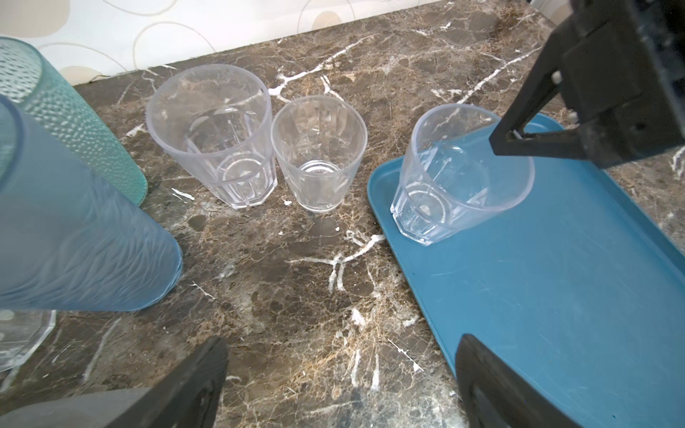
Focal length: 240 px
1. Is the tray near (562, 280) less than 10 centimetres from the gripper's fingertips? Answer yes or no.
No
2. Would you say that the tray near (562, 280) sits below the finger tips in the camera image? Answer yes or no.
No
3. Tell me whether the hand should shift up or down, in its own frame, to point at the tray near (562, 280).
Down
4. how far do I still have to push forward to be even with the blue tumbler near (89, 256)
Approx. 3.8 centimetres
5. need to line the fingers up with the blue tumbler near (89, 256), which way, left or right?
Left
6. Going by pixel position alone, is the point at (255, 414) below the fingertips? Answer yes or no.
Yes
